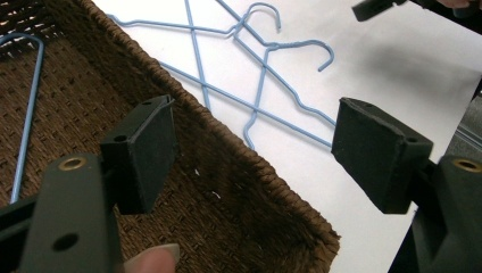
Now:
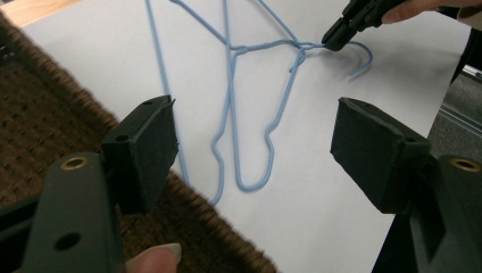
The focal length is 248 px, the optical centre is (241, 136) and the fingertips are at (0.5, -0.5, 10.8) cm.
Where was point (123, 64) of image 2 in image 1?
[162, 50]
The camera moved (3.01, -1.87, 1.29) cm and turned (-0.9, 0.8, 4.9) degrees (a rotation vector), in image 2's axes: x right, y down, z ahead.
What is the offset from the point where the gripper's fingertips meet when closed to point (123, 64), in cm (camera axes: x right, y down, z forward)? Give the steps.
Match in image 1: (162, 50)
Lens distortion: small
Without the rotation = (162, 50) rotated by (0.9, -0.8, -4.9) degrees = (150, 52)
Disparity in x = 150 - 123 = 27 px
Pixels from centre = 150 - 241 = -91 px
Depth = (focal length · move right - pixels from centre · move ahead) / disparity = (248 · 3.01 - (-91) · 1.29) / 27 = (746.48 - (-117.39)) / 27 = 863.87 / 27 = 32.0 cm
Right of the camera = (x - centre x) · depth / focal length = (123 - 241) · 32.0 / 248 = -15.2 cm
Down from the camera = (y - centre y) · depth / focal length = (64 - 136) · 32.0 / 248 = -9.3 cm
Offset = (right, down, depth) - fingertips = (-15.2, -9.3, 32.0) - (0.5, -0.5, 10.8) = (-15.7, -8.8, 21.2) cm
Would closing now pinch that exact spot? no
